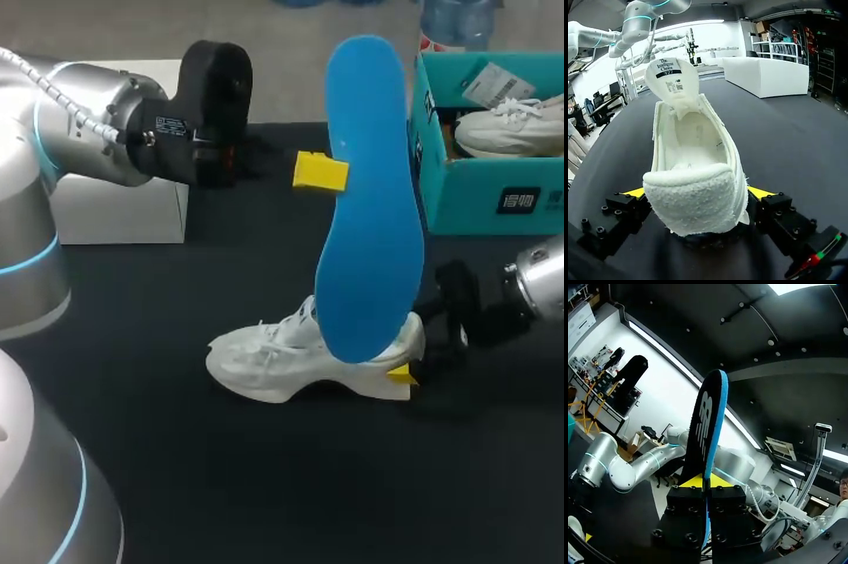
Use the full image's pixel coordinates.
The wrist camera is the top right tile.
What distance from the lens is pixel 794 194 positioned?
5.06 inches

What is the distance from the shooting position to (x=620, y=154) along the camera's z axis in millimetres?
254

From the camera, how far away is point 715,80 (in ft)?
2.316

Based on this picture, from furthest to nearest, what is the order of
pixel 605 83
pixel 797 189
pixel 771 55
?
pixel 605 83 > pixel 771 55 > pixel 797 189

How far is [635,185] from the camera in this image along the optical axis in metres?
0.176

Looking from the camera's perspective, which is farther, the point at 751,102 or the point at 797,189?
the point at 751,102

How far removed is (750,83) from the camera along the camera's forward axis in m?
0.420

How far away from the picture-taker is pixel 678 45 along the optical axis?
1.700 metres

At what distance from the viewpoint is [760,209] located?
0.068 meters

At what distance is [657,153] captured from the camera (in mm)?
116

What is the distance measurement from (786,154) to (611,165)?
0.378 meters

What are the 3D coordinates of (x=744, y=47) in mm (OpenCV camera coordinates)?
(1402, -3437, 3467)

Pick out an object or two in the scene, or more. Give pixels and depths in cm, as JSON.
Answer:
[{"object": "tongue", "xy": [670, 76], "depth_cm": 14.1}]

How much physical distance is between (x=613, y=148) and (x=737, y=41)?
505.6 centimetres

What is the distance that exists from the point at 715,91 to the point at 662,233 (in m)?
0.527

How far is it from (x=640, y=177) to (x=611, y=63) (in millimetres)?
5329

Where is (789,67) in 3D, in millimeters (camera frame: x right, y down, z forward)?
(312, -269, 323)

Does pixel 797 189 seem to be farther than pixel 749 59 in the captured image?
No
